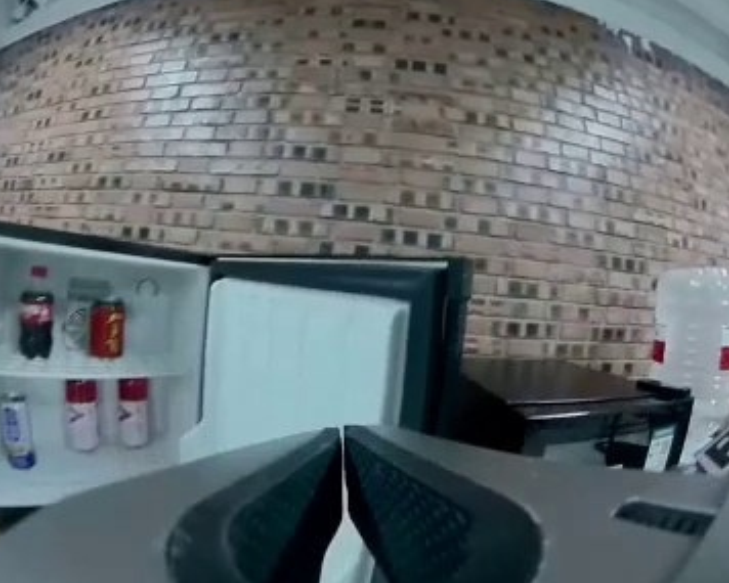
From the door panel at <304, 354> to point <414, 46> it is 1.130 m.
How much farther point <414, 46> is than point <123, 455> from the camera: 0.408 m.
The distance from the camera to point <607, 178> exceeds that to the door panel at <304, 354> by 0.621 m.
The z-distance from the camera to point <72, 80> is 0.864 m.
